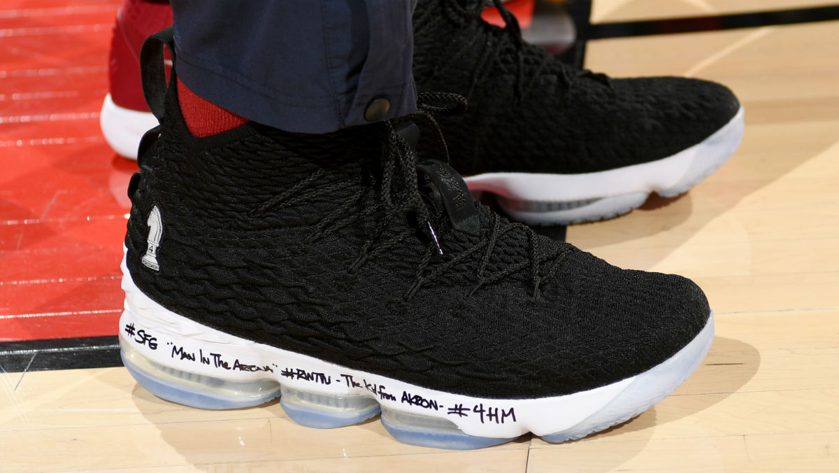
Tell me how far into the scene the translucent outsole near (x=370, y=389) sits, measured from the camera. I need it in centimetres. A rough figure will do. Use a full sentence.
The translucent outsole near (x=370, y=389) has a depth from the camera of 66cm.
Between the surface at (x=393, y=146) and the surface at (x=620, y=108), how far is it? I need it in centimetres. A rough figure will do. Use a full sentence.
Measured in 3D, the distance from the surface at (x=620, y=108) to the surface at (x=393, y=146) is 25cm.
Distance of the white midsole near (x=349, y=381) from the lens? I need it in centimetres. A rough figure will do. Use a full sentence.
Judging by eye, the white midsole near (x=349, y=381) is 67cm from the camera.
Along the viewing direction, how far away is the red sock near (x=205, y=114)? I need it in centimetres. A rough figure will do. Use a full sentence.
Seen from the camera, the red sock near (x=205, y=114) lies at a depth of 64cm.
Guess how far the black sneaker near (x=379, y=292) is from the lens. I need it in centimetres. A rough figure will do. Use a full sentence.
Seen from the camera, the black sneaker near (x=379, y=292) lies at a depth of 65cm.
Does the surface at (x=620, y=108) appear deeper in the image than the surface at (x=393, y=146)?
Yes
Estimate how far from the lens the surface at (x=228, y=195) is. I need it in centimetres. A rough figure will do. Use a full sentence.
Along the camera's viewing axis, the surface at (x=228, y=195) is 64cm out.
